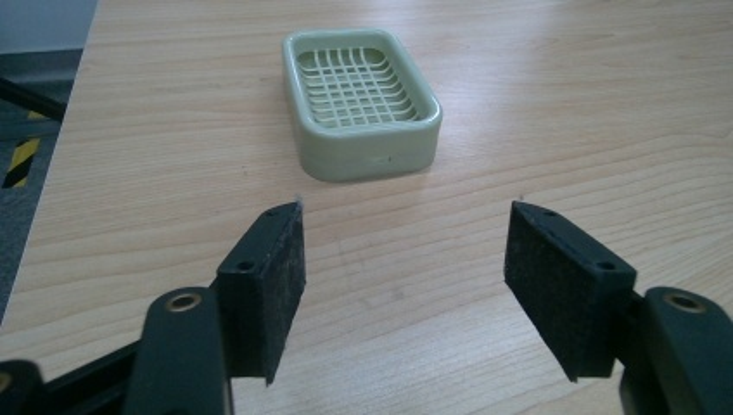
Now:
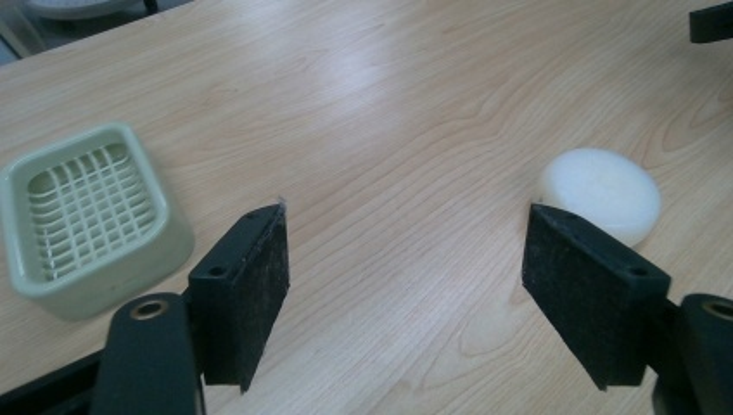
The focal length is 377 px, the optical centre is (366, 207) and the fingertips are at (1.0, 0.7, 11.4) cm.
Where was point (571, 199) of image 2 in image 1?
out of view
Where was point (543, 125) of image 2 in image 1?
out of view
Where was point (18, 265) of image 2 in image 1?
[303, 105]
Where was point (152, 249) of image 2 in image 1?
[410, 139]
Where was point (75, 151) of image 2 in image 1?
[341, 43]
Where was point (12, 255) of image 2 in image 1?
[298, 96]
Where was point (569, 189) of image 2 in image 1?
out of view
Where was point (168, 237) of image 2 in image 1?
[425, 136]
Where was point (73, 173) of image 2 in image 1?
[332, 61]
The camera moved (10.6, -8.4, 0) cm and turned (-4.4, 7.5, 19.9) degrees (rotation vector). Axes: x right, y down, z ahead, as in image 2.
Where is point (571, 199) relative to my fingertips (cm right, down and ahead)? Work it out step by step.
Match in image 1: out of view, so can't triangulate
Estimated depth ≈ 21.1 cm
Right of the camera = (x - centre x) * depth / focal length = (571 - 366) * 21.1 / 377 = 11.5 cm
Down from the camera = (y - centre y) * depth / focal length = (199 - 207) * 21.1 / 377 = -0.4 cm
Offset = (right, down, depth) - fingertips = (11.5, -0.4, 21.1) - (1.0, 0.7, 11.4) = (10.5, -1.1, 9.7) cm
Between the fingers? no
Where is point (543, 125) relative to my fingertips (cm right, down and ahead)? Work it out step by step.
Match in image 1: out of view, so can't triangulate
Estimated depth ≈ 29.8 cm
Right of the camera ≈ 14.1 cm
Down from the camera ≈ -6.6 cm
Offset = (right, down, depth) - fingertips = (14.1, -6.6, 29.8) - (1.0, 0.7, 11.4) = (13.1, -7.3, 18.4) cm
Between the fingers? no
